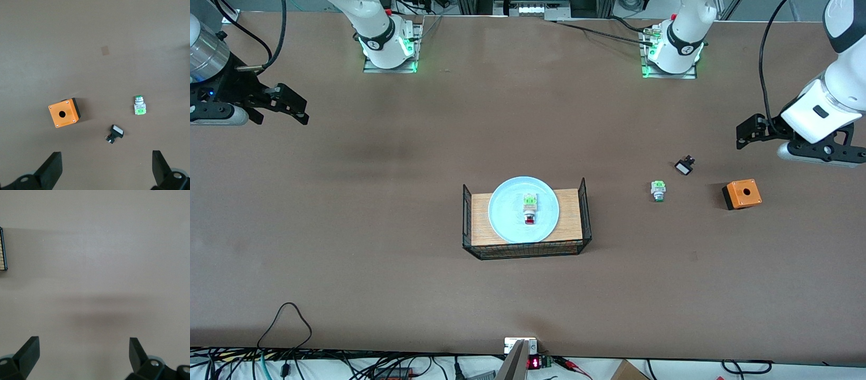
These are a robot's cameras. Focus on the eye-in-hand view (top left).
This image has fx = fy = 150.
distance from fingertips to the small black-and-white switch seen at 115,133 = 36.7 centimetres
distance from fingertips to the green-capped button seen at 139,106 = 36.6 centimetres
